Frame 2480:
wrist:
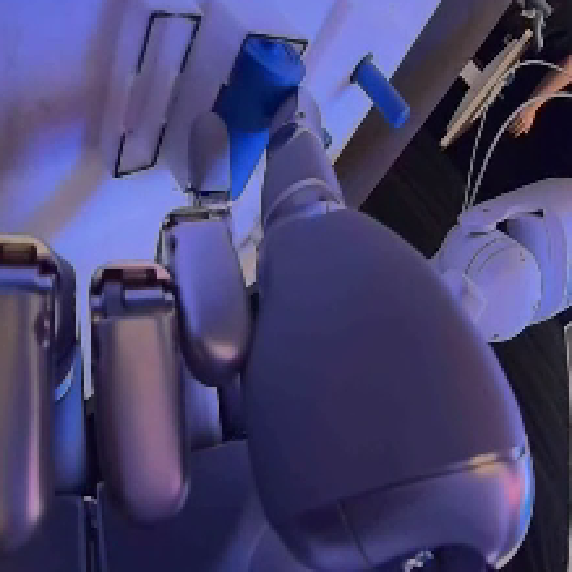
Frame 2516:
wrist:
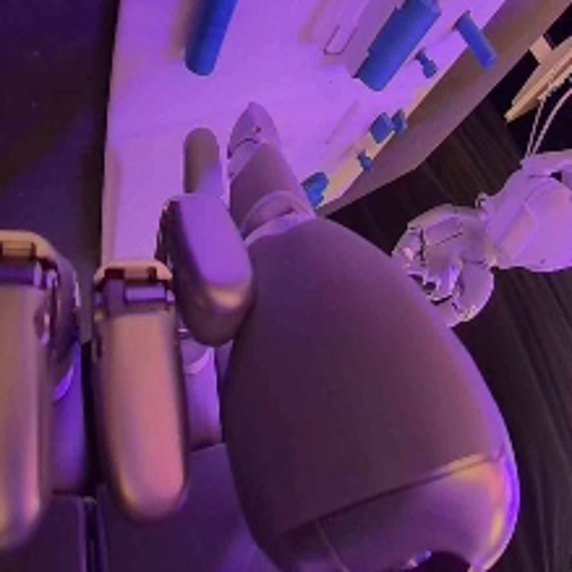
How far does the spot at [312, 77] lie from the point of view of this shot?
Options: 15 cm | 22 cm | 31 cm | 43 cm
22 cm
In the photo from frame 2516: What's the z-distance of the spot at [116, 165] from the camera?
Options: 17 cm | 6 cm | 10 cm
17 cm
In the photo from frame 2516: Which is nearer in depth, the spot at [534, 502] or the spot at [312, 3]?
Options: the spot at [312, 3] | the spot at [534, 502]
the spot at [312, 3]
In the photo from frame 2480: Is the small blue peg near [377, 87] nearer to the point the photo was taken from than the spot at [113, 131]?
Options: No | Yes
No
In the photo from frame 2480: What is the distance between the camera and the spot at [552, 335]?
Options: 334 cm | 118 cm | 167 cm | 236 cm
236 cm
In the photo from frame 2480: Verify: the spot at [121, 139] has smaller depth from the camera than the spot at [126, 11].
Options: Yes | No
No
